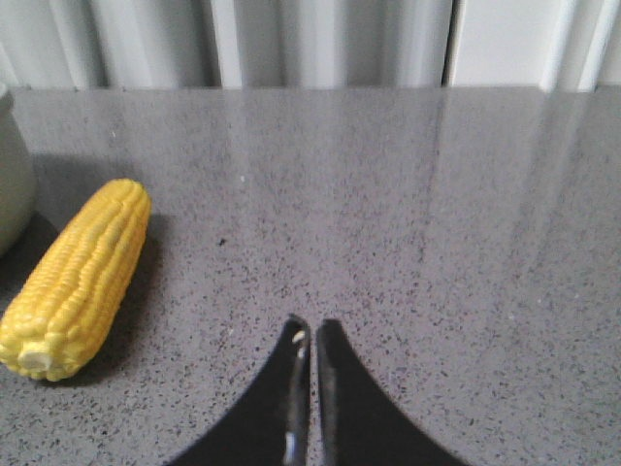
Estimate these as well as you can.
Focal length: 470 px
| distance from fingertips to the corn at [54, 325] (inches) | 7 |
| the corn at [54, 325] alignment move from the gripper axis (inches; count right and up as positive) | [-5, -2] |
